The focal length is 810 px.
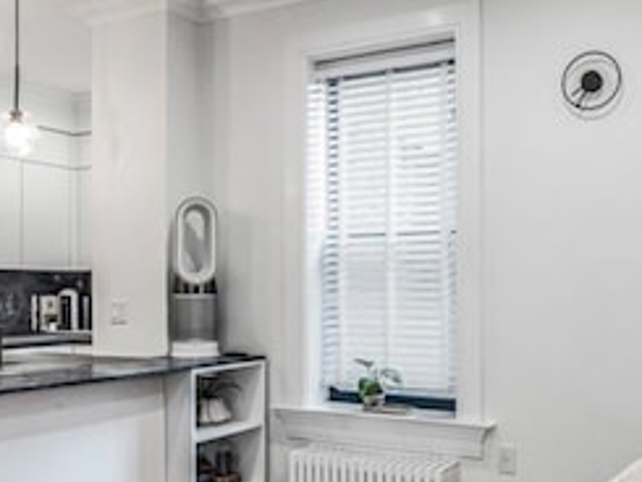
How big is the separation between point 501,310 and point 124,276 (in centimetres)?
194

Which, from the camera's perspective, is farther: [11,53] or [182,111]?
[11,53]

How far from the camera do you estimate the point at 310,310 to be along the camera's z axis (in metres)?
3.94

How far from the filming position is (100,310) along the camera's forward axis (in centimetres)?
426

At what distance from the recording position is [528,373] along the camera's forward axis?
3295 mm

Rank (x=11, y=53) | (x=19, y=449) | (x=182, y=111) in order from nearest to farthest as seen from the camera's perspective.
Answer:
(x=19, y=449) → (x=182, y=111) → (x=11, y=53)

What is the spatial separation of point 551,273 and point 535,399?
1.73 ft

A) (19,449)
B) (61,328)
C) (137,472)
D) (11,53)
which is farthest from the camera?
(61,328)

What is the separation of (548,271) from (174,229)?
72.0 inches

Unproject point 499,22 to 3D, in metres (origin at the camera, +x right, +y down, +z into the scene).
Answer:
(0.77, -0.92, 3.47)

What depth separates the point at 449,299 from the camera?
362 cm

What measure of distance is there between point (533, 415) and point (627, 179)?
1.03m

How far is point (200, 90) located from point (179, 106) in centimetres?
20

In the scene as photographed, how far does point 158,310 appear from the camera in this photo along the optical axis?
4035 millimetres

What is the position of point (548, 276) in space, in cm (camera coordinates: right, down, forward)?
(95, 15, 326)

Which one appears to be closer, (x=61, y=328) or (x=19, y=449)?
(x=19, y=449)

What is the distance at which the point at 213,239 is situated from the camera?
407 centimetres

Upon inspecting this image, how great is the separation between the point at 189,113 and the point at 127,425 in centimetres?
161

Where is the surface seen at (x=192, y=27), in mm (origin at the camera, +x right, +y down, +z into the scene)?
(-635, -1070, 4290)

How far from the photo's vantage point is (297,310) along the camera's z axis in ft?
13.0

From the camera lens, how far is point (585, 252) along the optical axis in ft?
10.4

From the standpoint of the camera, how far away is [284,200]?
13.2 feet

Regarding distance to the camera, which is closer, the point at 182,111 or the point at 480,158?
the point at 480,158
